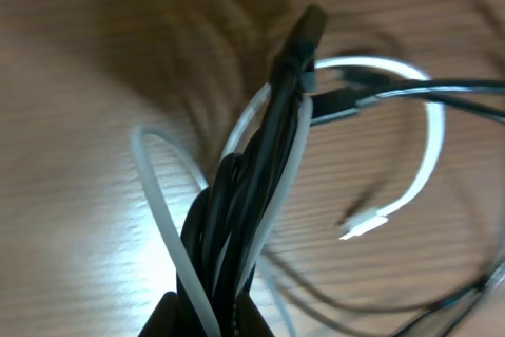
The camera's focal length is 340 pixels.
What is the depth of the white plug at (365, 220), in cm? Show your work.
Physical span ≈ 2.2 cm
Edges: (343, 231), (381, 214)
Apparent span = √((381 - 343)² + (231 - 214)²) = 42 px
Depth = focal length · physical span / apparent span = 340 · 2.2 / 42 = 17.8 cm
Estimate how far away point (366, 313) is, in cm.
20.9
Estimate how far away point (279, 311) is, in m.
0.20
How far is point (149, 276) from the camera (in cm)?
18.3
